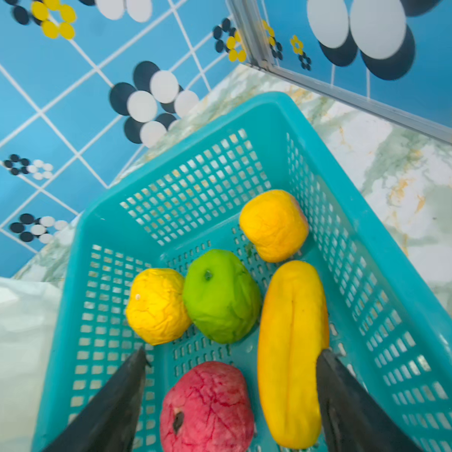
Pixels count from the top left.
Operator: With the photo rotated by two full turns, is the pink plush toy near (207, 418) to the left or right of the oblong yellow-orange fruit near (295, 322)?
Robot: left
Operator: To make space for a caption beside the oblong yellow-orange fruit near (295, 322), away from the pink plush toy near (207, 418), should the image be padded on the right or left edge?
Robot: right
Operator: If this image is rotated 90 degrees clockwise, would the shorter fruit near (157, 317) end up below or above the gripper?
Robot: above
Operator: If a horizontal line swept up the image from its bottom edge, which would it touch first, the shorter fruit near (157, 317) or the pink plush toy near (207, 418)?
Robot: the pink plush toy
